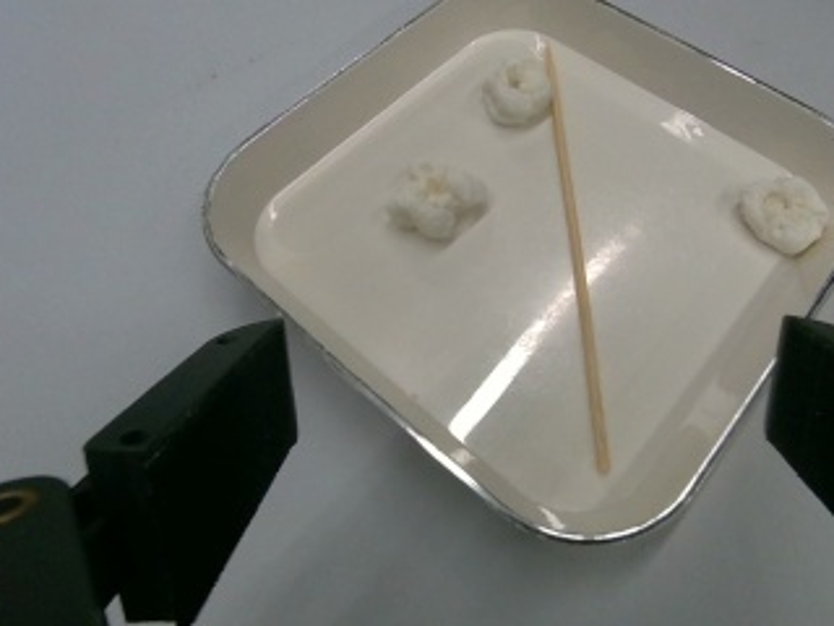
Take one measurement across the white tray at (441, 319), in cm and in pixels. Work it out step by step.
Actual size: about 15.3 cm
Edge pixels: (322, 87), (760, 379)
Size in pixels = sqrt((760 - 322)^2 + (379 - 87)^2) = 526 px
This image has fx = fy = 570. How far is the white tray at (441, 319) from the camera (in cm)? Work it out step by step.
Distance = focal length * actual size / size in pixels = 570 * 15.3 / 526 = 16.6 cm
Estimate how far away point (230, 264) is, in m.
0.145
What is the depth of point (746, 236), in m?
0.169
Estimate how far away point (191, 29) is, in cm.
21.5
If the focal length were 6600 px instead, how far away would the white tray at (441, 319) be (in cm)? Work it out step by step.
Distance = focal length * actual size / size in pixels = 6600 * 15.3 / 526 = 192.0 cm
